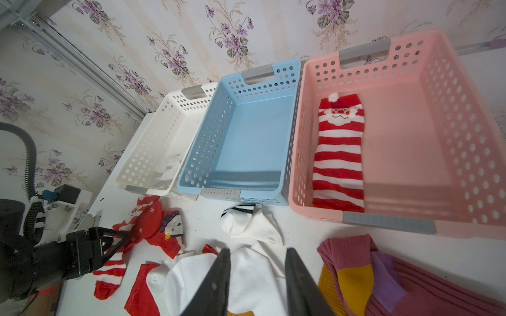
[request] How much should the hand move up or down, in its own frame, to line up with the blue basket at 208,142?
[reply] down 6.7 cm
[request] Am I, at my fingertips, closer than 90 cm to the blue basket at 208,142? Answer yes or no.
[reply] yes
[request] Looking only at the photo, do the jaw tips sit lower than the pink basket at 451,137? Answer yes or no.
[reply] yes
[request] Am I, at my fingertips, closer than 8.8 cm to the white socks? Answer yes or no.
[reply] no
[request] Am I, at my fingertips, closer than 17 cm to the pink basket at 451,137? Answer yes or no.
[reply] no
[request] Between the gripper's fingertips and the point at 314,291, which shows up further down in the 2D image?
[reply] the point at 314,291
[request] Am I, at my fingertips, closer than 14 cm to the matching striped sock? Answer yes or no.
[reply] no
